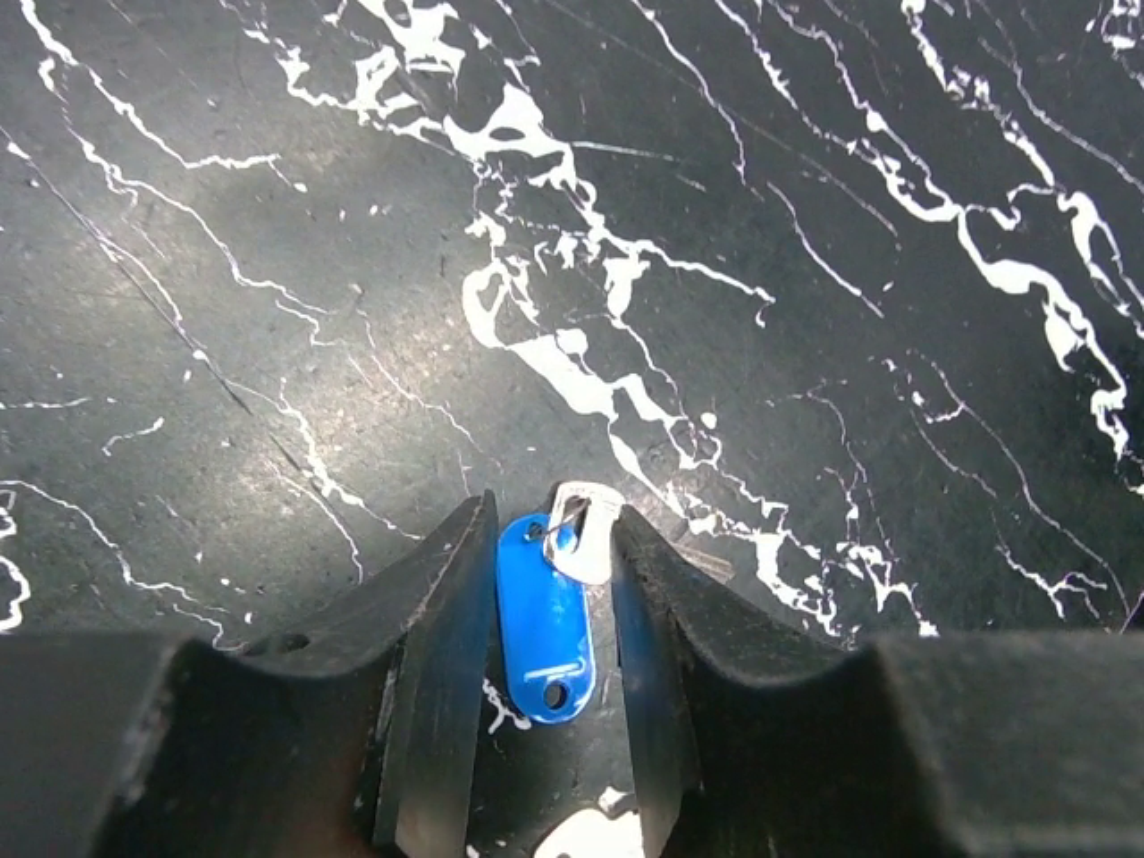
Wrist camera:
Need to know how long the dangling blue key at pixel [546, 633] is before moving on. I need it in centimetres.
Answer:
4.8
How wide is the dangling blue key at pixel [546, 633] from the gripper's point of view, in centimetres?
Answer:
2.0
